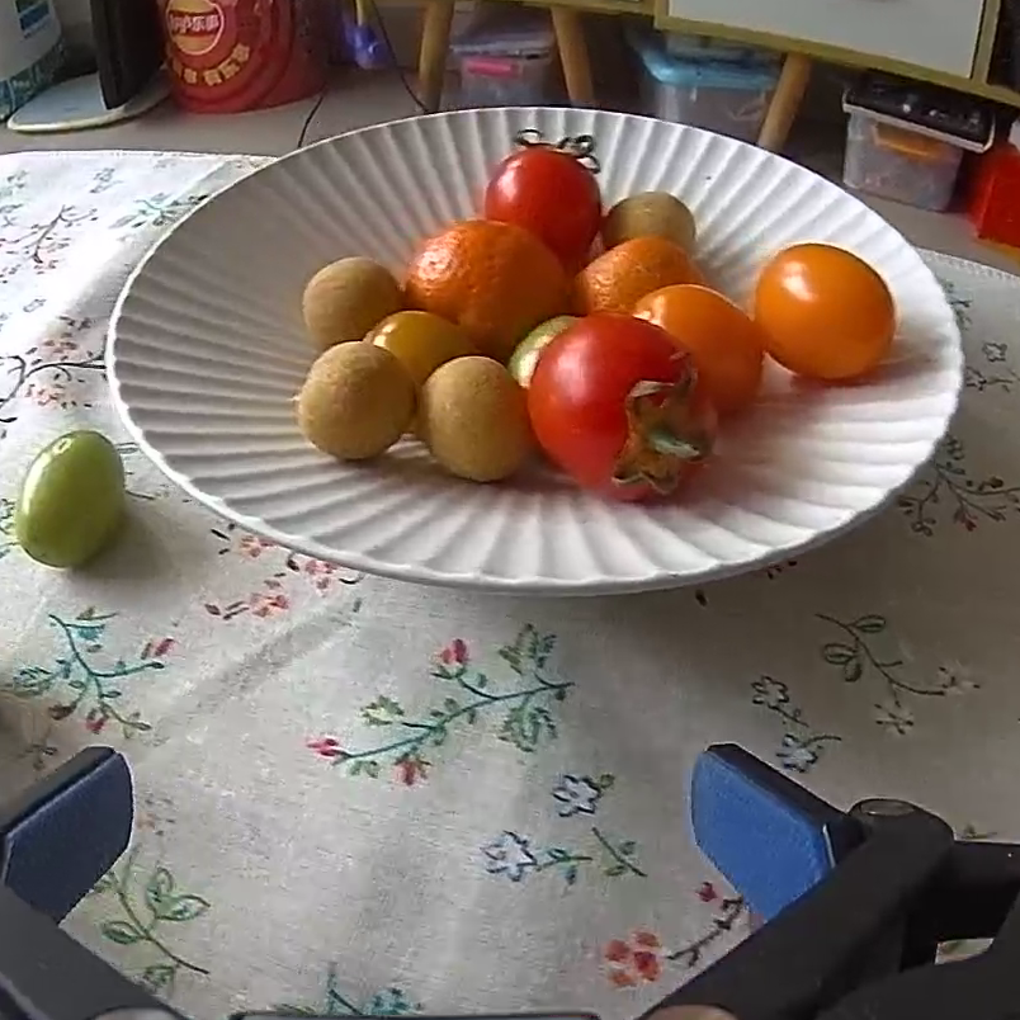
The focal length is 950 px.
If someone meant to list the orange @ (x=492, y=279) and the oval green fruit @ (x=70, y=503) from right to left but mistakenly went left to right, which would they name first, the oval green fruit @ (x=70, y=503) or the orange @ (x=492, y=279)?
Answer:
the oval green fruit
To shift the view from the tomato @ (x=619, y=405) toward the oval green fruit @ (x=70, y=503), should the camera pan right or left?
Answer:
left
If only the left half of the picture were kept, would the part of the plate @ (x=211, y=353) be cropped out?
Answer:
no
